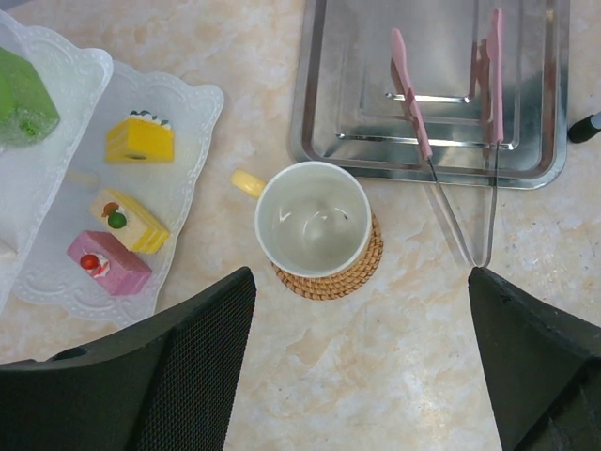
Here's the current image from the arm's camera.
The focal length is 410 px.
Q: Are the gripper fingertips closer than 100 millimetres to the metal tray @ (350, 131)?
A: no
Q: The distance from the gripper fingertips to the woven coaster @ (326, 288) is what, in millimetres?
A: 233 millimetres
